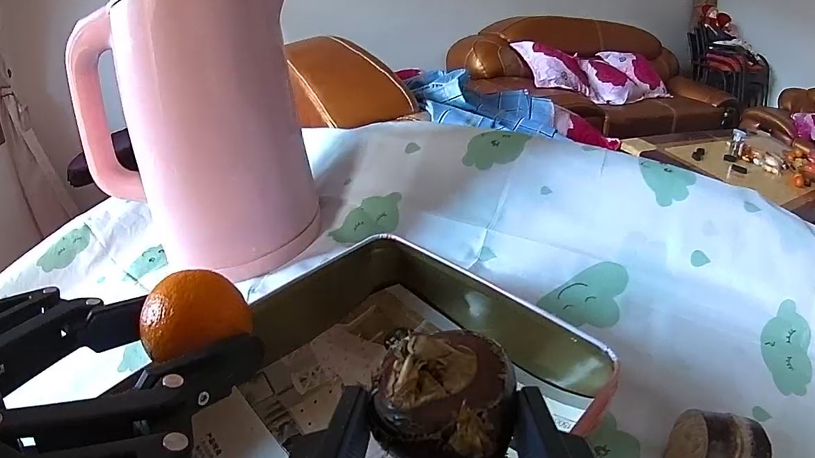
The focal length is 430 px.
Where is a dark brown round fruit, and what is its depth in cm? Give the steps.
Location: (442, 397)
Edges: (373, 402), (514, 405)
Apparent size = √((514 − 373)² + (405 − 402)²) = 141 px
Physical size ≈ 3.8 cm
Distance from the camera = focal length × physical size / apparent size = 430 × 3.8 / 141 = 11.6 cm
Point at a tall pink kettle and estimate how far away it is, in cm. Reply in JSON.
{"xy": [191, 33], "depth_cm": 19.6}
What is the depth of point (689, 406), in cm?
19.1
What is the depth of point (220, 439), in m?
0.181
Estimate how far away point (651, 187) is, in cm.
26.9
